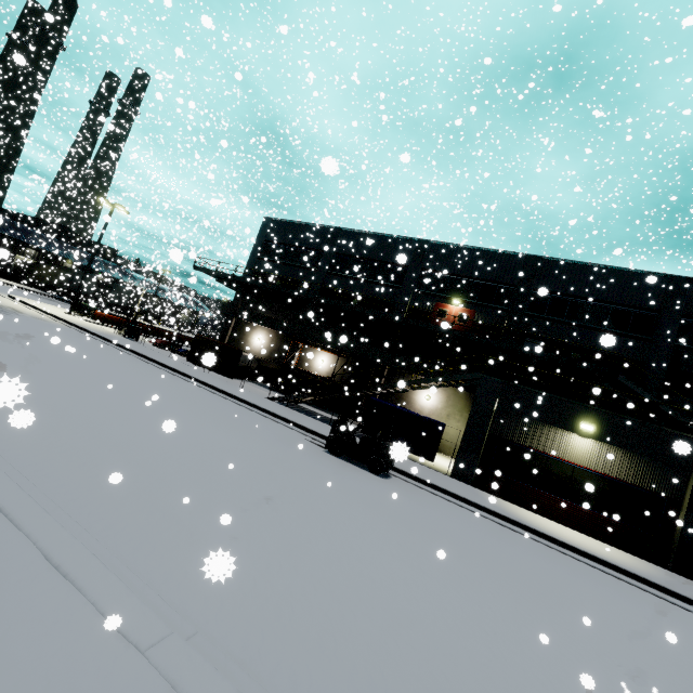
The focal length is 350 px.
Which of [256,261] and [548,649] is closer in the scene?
[548,649]

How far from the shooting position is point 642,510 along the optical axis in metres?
13.4

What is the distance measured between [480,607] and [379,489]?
16.6ft

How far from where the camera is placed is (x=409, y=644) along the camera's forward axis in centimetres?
456

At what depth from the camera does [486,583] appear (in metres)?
7.11

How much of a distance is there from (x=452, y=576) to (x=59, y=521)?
6.69 metres

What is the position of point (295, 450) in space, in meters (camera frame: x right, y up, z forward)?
(-1.79, -3.64, 12.05)

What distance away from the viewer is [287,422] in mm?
16031

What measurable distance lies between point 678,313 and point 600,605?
2014 cm

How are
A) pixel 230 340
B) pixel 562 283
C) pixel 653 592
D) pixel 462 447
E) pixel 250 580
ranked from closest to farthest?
pixel 250 580 → pixel 653 592 → pixel 462 447 → pixel 562 283 → pixel 230 340

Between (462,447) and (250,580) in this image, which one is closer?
(250,580)

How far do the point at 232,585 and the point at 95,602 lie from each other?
1684mm

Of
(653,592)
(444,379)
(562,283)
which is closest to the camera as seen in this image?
(653,592)

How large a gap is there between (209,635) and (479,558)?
6.80m

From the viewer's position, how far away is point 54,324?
22328 millimetres

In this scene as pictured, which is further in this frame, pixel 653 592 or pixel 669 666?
pixel 653 592

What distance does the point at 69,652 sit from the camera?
275 centimetres

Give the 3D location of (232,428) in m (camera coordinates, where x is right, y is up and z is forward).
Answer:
(-4.02, -2.88, 12.19)

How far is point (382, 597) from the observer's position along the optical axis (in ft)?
17.7

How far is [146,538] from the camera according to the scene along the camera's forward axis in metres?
4.85

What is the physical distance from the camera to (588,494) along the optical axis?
46.5 feet

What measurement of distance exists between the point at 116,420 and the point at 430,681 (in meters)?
8.77

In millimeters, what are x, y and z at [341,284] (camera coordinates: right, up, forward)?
(-418, 5337, 29703)
